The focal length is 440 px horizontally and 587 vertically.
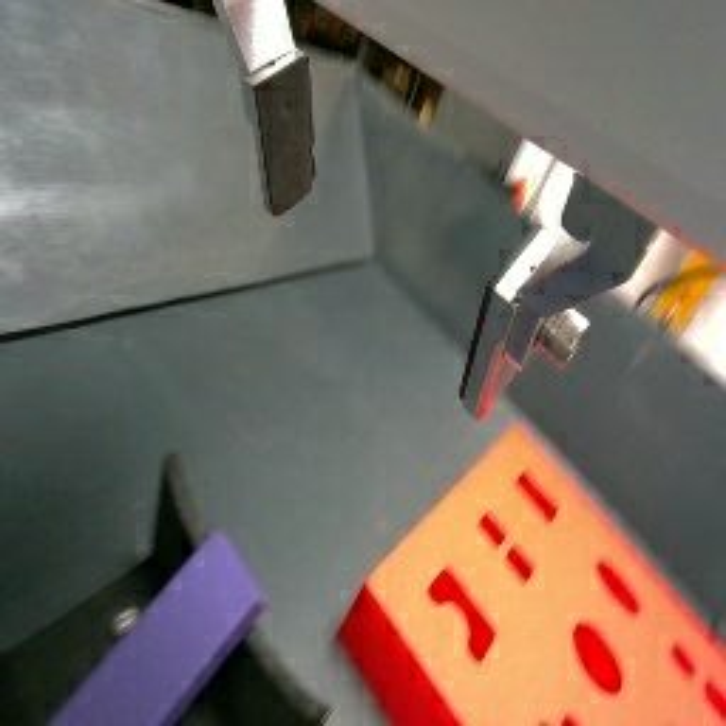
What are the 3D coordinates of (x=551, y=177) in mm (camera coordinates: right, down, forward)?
(253, -180, 567)

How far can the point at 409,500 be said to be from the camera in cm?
38.1

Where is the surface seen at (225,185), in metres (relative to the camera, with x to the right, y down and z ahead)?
(-0.133, -0.136, 0.453)

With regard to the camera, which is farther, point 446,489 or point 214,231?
point 214,231

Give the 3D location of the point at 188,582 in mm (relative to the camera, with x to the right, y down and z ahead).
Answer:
(-72, 72, 191)

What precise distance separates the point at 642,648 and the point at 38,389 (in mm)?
443

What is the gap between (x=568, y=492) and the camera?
15.40 inches

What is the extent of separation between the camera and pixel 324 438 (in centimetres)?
38.5

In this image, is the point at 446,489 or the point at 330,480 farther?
the point at 446,489

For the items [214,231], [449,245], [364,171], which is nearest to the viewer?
[214,231]

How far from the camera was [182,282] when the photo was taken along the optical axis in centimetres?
40.9

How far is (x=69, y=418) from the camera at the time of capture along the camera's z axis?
0.30 metres

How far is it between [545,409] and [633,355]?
10.1cm

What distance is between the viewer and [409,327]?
1.842ft

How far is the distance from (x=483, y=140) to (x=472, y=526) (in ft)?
1.50

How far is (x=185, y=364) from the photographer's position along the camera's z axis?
0.37 meters

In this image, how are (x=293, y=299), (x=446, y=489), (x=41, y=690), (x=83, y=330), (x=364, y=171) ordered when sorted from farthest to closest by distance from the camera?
(x=364, y=171)
(x=293, y=299)
(x=446, y=489)
(x=83, y=330)
(x=41, y=690)

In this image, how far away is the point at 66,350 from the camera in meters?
0.33

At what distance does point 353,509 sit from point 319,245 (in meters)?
0.28

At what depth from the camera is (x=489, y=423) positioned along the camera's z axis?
50.0 centimetres

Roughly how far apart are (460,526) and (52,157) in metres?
0.37

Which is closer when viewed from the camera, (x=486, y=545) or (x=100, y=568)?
(x=100, y=568)
